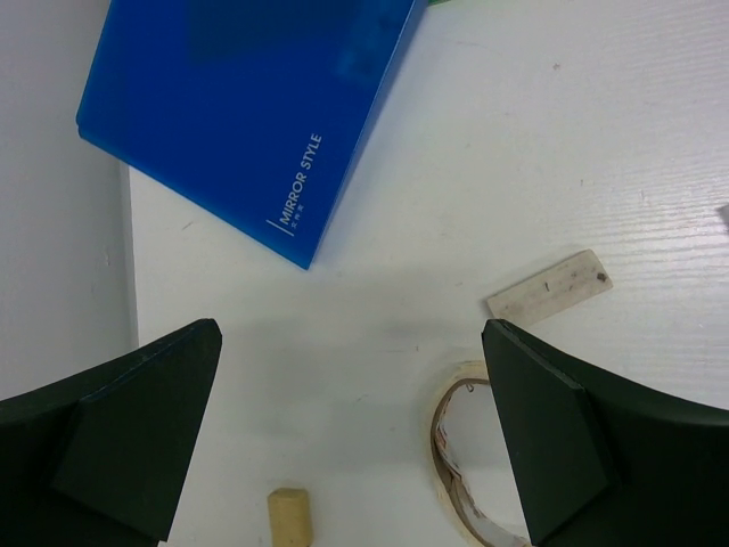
Input: With the camera turned upside down around its lens axis, which side of the beige tape roll @ (480, 530) would the small yellow eraser @ (289, 512) be on, left or right?
Output: Right
Input: If the picture were gradually cropped from its right side, which of the small yellow eraser @ (289, 512) or the beige tape roll @ (480, 530) would survive longer?
Output: The small yellow eraser
